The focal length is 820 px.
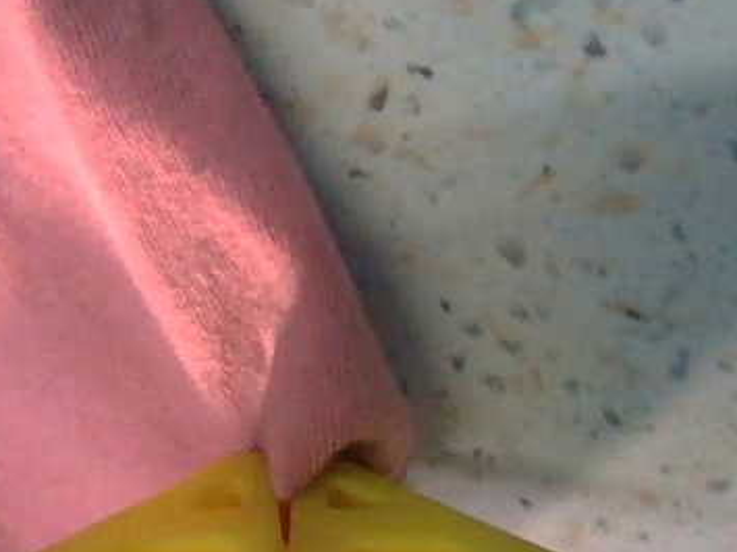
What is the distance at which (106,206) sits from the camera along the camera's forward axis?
0.294 feet

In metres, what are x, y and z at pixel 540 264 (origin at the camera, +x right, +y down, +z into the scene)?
(0.017, -0.001, 0.085)

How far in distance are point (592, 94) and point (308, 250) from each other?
0.03 m

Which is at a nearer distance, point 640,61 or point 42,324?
point 640,61

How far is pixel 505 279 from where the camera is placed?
0.09 meters

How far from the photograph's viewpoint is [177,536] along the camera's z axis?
7.3 cm

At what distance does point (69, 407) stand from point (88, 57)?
0.170 feet

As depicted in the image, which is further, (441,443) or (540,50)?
(441,443)

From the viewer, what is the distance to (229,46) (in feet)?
0.27

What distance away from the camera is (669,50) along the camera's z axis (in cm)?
7.2

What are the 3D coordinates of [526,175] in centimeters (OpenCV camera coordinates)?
(1.5, -1.0, 8.1)

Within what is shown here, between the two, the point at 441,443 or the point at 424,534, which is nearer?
the point at 424,534

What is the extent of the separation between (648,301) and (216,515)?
47 millimetres

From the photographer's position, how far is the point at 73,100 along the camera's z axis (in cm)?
8.3

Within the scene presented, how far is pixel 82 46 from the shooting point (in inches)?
3.17

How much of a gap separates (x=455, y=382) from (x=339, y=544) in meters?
0.03

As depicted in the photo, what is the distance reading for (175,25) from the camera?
81 mm

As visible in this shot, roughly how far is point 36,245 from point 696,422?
79 mm

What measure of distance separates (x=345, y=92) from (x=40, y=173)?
0.132 feet

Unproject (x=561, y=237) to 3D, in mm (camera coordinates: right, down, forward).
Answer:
(19, -4, 83)

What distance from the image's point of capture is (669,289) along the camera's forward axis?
8.3 centimetres
